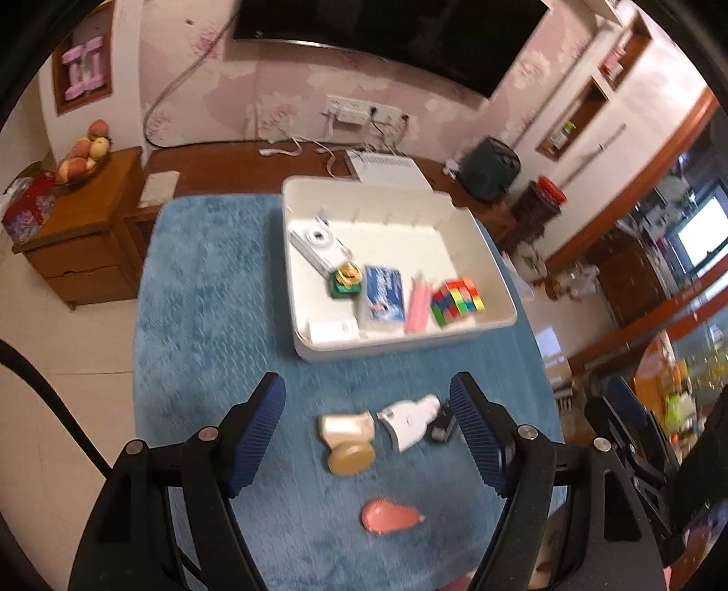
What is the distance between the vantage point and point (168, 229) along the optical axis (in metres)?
0.311

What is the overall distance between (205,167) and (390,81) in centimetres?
73.1

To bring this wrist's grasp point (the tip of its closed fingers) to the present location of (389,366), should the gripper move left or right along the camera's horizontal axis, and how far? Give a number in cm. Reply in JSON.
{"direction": "right", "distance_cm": 3.1}

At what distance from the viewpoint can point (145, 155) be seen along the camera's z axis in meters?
0.699

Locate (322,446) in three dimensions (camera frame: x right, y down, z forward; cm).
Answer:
(-4.3, 14.9, 26.3)

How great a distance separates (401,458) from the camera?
0.280 metres

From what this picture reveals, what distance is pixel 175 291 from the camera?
0.281m

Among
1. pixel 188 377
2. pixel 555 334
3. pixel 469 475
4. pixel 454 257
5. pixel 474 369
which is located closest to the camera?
pixel 188 377

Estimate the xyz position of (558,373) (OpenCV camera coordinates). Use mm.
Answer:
(1150, 413, 1325)

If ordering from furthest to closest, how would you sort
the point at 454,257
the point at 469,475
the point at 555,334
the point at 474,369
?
the point at 555,334, the point at 454,257, the point at 474,369, the point at 469,475

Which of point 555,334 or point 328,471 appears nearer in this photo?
point 328,471

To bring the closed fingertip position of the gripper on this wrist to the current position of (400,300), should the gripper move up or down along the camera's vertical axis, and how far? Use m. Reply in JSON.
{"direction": "up", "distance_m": 0.039}

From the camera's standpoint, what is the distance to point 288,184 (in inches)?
12.93

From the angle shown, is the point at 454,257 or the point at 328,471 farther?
the point at 454,257

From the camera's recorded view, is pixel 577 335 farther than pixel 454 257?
Yes

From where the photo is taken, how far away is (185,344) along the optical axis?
0.261m

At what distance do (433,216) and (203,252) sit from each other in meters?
0.354

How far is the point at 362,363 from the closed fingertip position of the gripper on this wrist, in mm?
194

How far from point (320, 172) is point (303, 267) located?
0.700 m

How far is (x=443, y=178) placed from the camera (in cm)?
116.2

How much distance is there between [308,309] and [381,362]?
0.355ft

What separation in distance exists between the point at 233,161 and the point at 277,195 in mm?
624

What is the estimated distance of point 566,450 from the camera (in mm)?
65

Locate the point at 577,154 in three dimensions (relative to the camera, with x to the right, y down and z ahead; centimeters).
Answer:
(124.6, -87.3, 109.9)

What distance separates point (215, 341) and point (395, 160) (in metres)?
1.025

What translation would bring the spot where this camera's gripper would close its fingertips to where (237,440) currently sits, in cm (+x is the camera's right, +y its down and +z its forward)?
(-3.9, 0.8, -5.8)

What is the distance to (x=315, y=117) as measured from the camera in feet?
2.827
